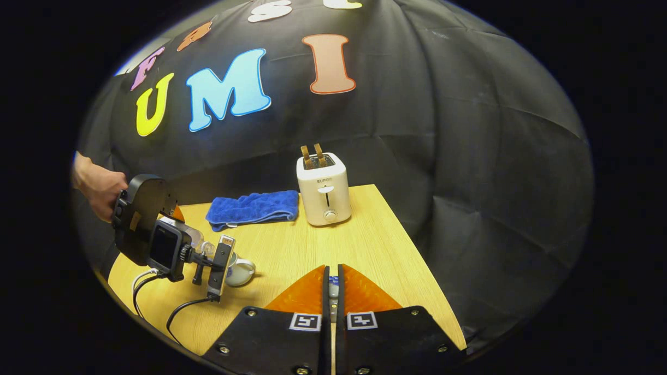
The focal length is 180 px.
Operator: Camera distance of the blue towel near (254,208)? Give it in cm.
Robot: It's 51.8 centimetres away.
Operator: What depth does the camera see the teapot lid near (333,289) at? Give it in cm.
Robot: The teapot lid near (333,289) sits about 9.9 centimetres away.
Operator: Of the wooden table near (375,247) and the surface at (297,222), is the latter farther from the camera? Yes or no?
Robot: yes
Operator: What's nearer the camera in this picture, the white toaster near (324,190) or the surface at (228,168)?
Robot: The white toaster near (324,190) is nearer.
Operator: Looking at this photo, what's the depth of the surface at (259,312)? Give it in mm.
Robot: 59 millimetres from the camera.
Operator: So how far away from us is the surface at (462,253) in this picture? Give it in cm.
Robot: Roughly 43.7 centimetres.
